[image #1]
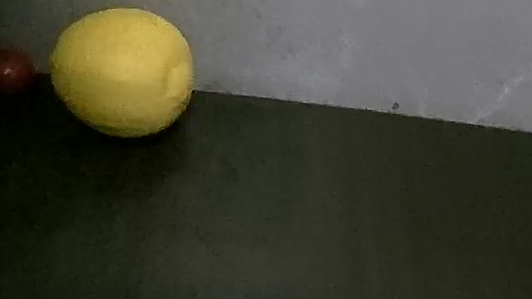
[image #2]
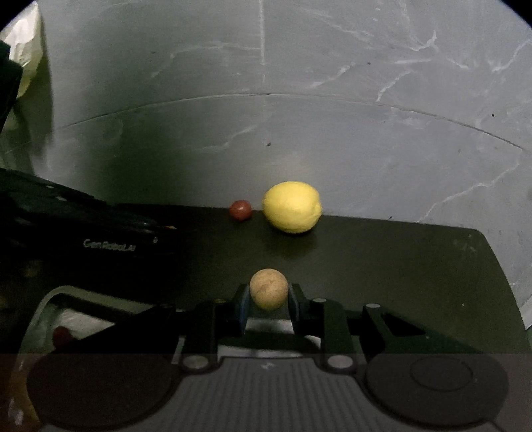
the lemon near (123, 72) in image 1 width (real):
5 centimetres
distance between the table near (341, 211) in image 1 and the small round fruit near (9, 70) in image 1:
16 centimetres
